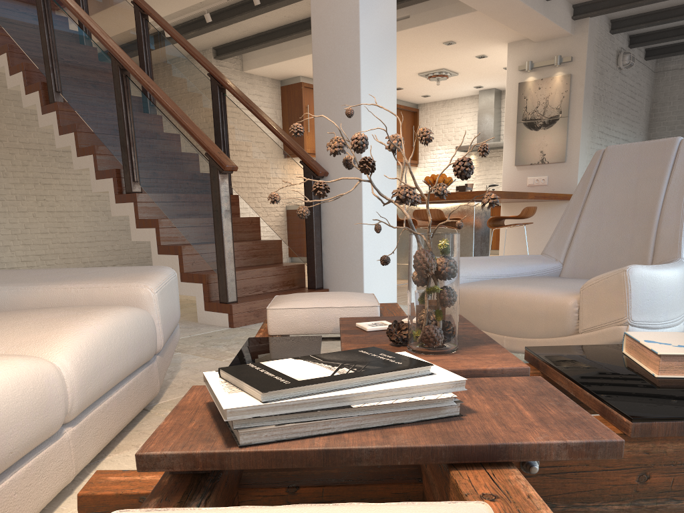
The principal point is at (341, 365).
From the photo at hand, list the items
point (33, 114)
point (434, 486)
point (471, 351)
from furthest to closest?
1. point (33, 114)
2. point (471, 351)
3. point (434, 486)

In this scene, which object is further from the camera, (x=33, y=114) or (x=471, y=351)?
(x=33, y=114)

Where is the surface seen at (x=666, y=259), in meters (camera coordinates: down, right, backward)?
(-0.42, 1.30, -2.33)

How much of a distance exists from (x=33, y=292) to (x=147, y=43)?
13.7ft

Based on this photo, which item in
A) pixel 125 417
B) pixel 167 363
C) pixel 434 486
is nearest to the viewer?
pixel 434 486

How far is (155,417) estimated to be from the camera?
85.2 inches

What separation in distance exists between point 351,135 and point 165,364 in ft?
8.50

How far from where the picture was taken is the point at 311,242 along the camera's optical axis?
4527 millimetres

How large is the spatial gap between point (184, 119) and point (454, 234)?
3159 millimetres

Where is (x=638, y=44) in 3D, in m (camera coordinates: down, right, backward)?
(-4.38, 4.06, -7.96)

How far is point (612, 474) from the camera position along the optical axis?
1090mm

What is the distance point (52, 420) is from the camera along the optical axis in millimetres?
1384

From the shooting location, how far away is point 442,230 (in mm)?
6215

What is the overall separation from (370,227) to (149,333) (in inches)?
103

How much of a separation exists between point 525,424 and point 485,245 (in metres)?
5.66

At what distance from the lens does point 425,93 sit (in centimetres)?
1038

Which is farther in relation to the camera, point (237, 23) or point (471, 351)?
point (237, 23)

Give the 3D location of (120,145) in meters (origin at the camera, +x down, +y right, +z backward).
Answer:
(-1.63, -1.65, -4.34)

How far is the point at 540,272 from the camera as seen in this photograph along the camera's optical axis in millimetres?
2715

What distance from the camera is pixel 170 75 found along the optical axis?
17.1 feet

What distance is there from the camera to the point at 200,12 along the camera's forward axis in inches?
264

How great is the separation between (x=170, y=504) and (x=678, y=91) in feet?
35.9
